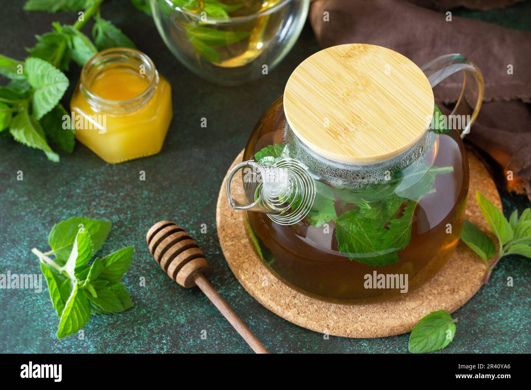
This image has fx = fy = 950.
what depth is the surface at x=54, y=275 at
Use cm. No need to be exact.
62 centimetres.
What's the camera depth reading for the cork coaster at x=367, y=314 in cm? No need to be exact.
61 centimetres.
Determine the distance from the wooden honey dipper at x=192, y=270 to the cork coaster at x=367, y=314. Use cm. No need to be exact.
12 centimetres.
What distance separates the wooden honey dipper at x=192, y=270 from the camera in cm? No need to be exact.
61 centimetres.
The glass honey jar at x=121, y=105 is less than 100 centimetres from camera, true? (yes/no)
Yes.
